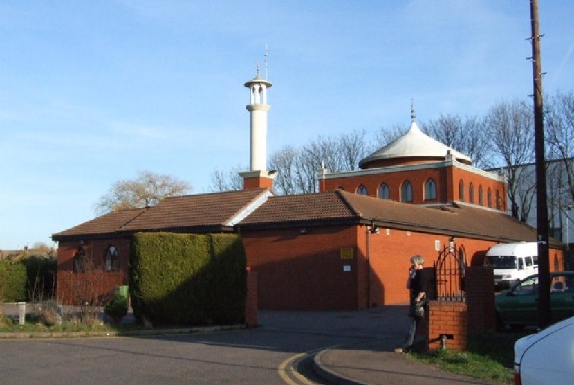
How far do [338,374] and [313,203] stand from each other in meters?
19.5

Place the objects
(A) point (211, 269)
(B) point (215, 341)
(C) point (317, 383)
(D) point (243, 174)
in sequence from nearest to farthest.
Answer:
(C) point (317, 383) < (B) point (215, 341) < (A) point (211, 269) < (D) point (243, 174)

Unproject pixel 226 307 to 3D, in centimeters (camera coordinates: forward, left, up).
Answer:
(1997, 178, -337)

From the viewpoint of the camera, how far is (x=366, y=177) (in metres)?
48.9

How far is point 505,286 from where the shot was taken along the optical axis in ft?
111

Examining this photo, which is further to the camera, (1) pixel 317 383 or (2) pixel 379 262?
(2) pixel 379 262

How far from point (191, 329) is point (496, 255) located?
21.6 m

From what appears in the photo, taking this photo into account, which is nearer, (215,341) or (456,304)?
(456,304)

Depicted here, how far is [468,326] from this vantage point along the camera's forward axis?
1380 cm

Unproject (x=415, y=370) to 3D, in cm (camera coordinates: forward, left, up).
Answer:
(1109, -210, -291)

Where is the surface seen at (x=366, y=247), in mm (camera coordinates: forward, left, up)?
(27656, -3254, -2240)

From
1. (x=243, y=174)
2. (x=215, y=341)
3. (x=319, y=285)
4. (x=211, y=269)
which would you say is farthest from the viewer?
(x=243, y=174)

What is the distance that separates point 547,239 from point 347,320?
10592mm

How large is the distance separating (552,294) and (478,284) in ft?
11.9

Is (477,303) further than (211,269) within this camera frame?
No

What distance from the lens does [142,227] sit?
34000 mm

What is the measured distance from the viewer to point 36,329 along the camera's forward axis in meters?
17.8

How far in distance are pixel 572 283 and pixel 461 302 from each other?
4.54 metres

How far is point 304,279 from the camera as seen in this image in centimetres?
2825

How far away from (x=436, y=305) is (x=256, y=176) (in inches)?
1168

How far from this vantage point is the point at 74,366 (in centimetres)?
1202

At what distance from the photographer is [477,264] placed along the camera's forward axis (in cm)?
3756

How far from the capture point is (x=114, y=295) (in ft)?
62.2
